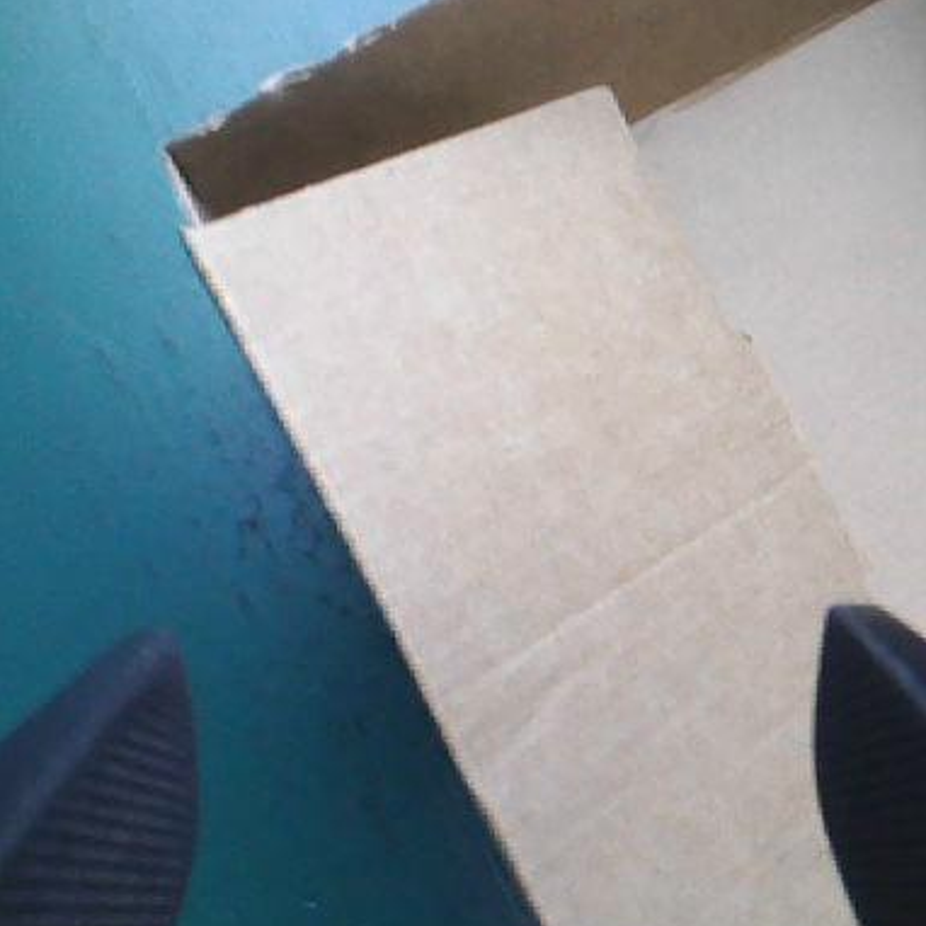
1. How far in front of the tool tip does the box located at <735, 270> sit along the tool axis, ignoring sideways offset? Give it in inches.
8.0
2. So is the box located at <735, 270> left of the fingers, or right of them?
right
